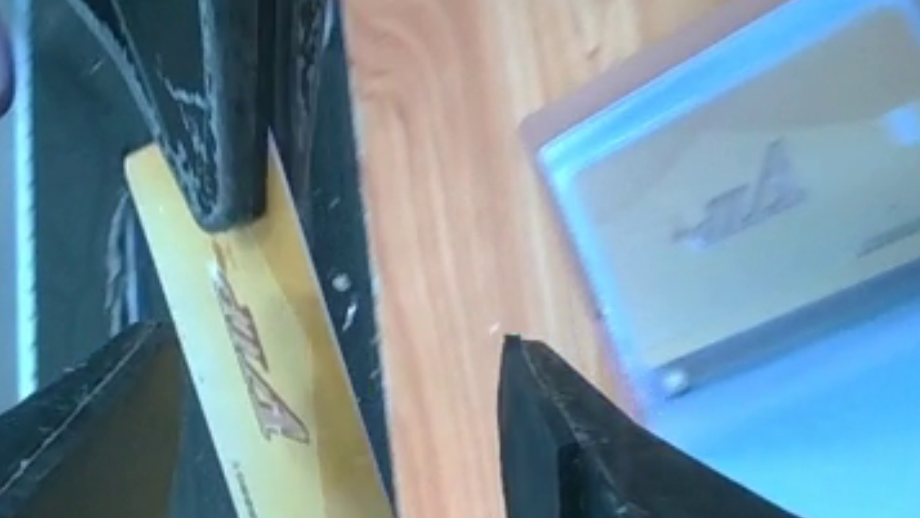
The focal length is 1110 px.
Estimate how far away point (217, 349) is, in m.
0.18
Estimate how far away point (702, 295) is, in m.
0.26
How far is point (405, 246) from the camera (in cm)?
32.2
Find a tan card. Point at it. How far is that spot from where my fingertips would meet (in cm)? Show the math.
Where the fingertips would meet: at (333, 357), depth ≈ 14.9 cm
Tan card: at (818, 179), depth ≈ 24.7 cm
Ahead = object depth - fingertip depth = 24.7 - 14.9 = 9.8 cm
Right of the fingertips ≈ 10.4 cm
Down from the fingertips ≈ -2.8 cm
Total distance = √(ahead² + right² + down²) = √(9.8² + 10.4² + (-2.8)²) = 14.6 cm
